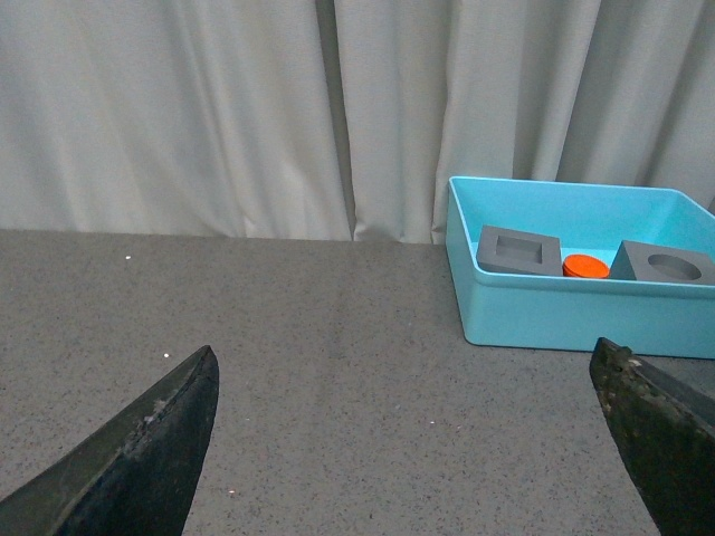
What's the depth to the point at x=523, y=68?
54 cm
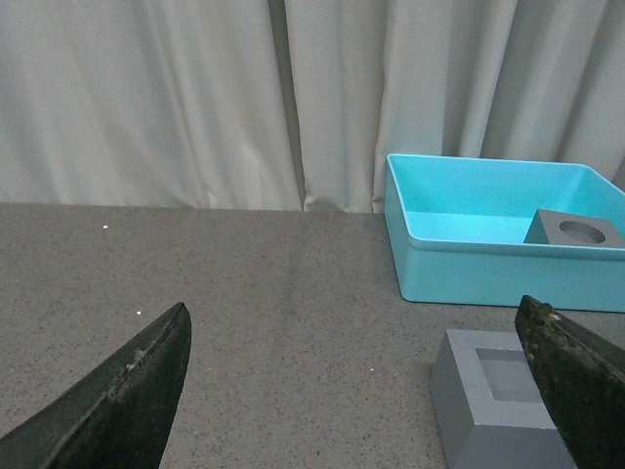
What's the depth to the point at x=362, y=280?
52 cm
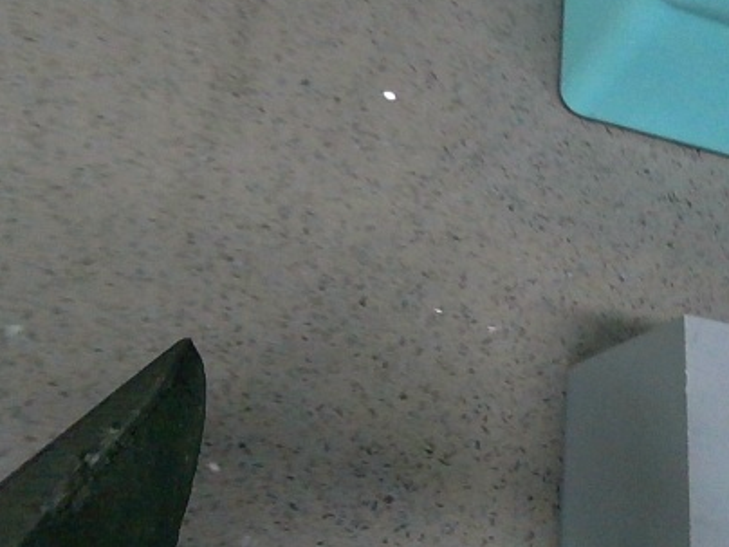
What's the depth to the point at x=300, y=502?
24 cm
